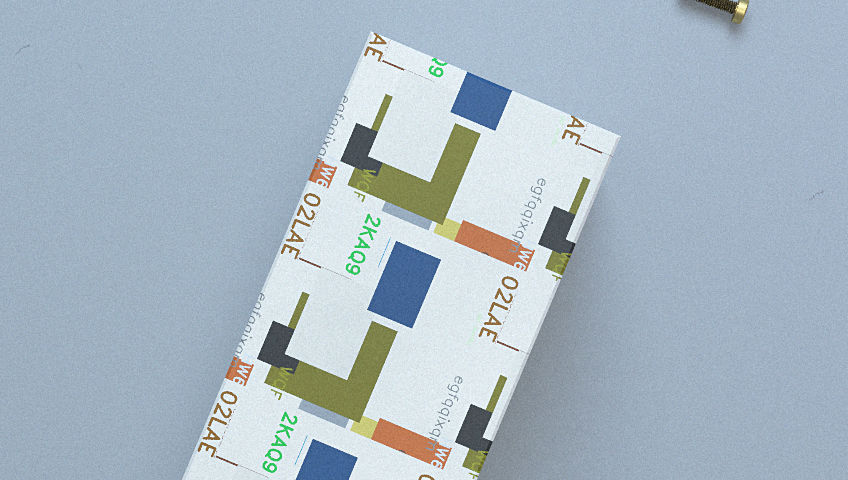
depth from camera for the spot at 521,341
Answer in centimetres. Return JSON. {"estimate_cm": 57}
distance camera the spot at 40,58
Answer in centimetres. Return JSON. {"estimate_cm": 65}
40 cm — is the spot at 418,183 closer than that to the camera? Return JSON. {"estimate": false}
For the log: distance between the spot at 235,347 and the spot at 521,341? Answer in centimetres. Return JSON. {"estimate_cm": 11}
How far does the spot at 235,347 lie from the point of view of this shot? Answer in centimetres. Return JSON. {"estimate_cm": 65}
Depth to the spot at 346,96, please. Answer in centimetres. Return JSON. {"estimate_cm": 58}
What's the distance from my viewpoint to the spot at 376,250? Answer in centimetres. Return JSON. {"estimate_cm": 58}
